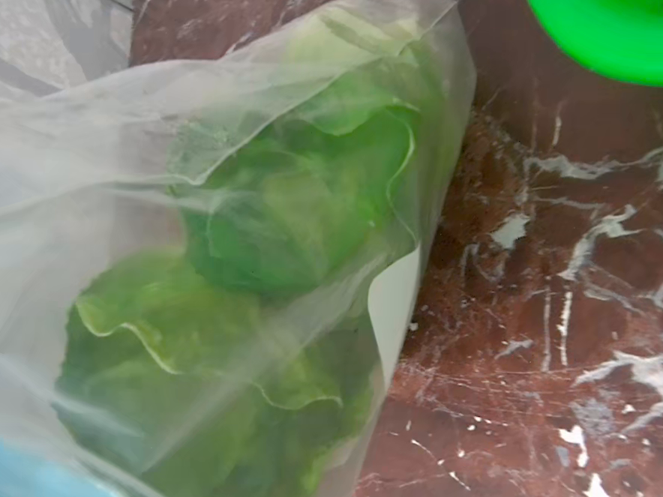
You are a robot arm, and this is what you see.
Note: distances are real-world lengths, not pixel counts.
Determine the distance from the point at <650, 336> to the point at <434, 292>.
approximately 4.6in
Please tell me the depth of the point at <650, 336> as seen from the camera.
approximately 7.9in
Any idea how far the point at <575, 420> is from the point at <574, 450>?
approximately 0.5in
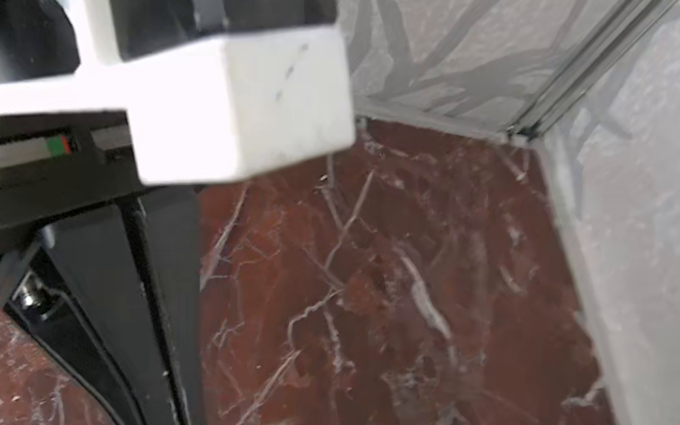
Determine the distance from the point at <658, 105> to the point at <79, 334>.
approximately 25.9in
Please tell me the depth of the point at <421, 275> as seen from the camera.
approximately 23.7in
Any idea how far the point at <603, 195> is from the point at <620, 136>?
approximately 2.5in
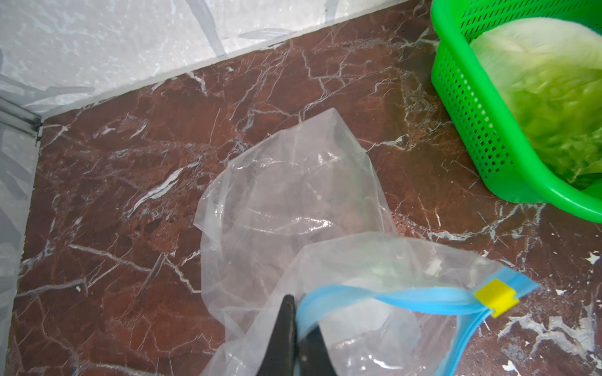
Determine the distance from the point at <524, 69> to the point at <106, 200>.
approximately 20.5in
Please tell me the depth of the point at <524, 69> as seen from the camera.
approximately 7.6in
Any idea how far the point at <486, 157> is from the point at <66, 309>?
approximately 21.1in
